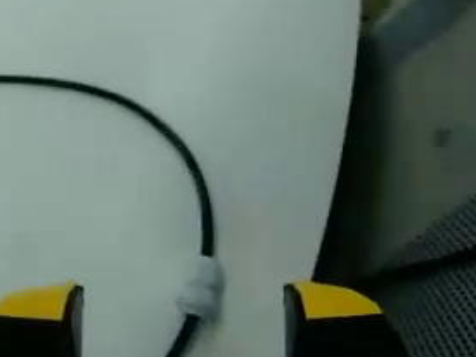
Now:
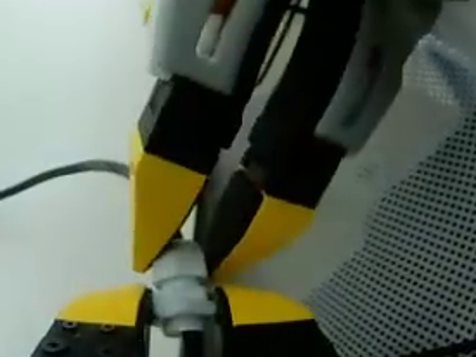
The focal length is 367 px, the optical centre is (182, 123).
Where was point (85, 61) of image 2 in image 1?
out of view
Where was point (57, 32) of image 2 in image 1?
out of view
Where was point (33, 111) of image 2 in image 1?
out of view
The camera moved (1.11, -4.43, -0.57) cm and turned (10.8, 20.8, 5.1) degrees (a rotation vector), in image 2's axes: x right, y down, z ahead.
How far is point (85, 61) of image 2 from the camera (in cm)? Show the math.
In image 1: out of view, so can't triangulate
Depth ≈ 39.6 cm
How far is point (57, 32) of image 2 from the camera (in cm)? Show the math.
In image 1: out of view, so can't triangulate
Depth ≈ 42.8 cm
